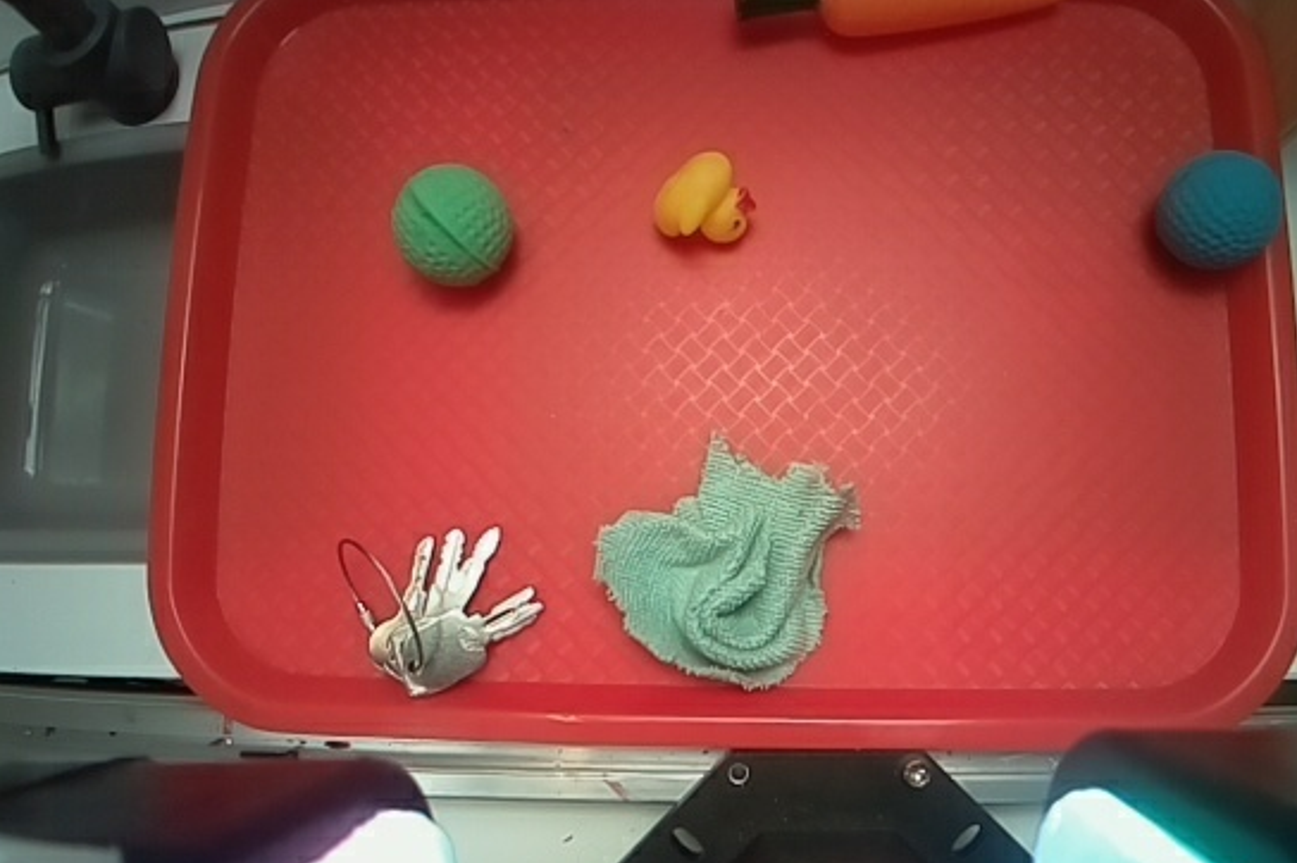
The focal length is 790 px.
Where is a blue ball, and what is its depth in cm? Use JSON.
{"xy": [1219, 208], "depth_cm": 25.6}
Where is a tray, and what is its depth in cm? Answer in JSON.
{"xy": [208, 418], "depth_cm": 28.1}
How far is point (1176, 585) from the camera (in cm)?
27.7
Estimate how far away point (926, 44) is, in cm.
29.6
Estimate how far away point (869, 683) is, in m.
0.277
